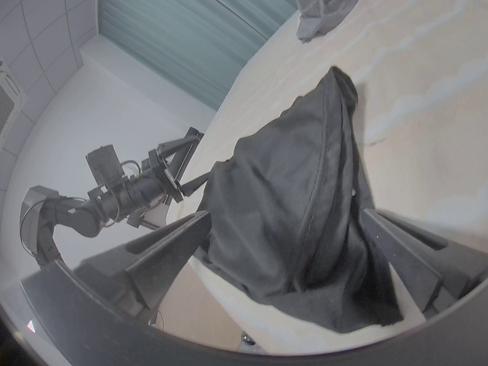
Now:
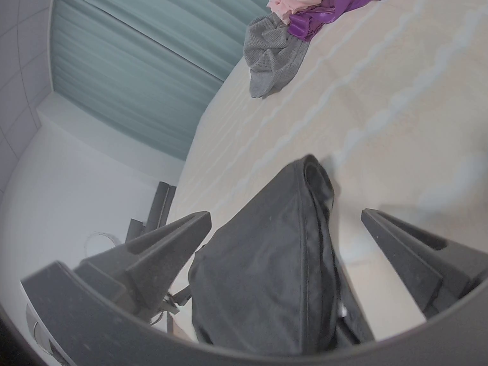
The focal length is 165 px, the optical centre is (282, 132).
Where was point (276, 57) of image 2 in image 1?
[325, 4]
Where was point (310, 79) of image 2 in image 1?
[353, 23]
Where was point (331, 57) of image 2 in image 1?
[375, 7]
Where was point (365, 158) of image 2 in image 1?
[387, 66]
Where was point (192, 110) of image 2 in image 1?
[233, 64]
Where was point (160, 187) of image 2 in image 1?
[190, 132]
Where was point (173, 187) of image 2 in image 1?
[202, 134]
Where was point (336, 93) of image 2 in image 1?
[373, 29]
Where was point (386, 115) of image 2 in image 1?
[409, 38]
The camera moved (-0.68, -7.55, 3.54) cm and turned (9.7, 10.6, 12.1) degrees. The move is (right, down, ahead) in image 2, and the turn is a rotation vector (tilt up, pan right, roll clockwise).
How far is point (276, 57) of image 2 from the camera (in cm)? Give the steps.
Same point in image 1: (325, 4)
Lens distortion: too large to triangulate
Depth by eye ≈ 29.6 cm
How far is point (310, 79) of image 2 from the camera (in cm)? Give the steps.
Same point in image 1: (353, 23)
Lens distortion: too large to triangulate
Depth by eye ≈ 24.1 cm
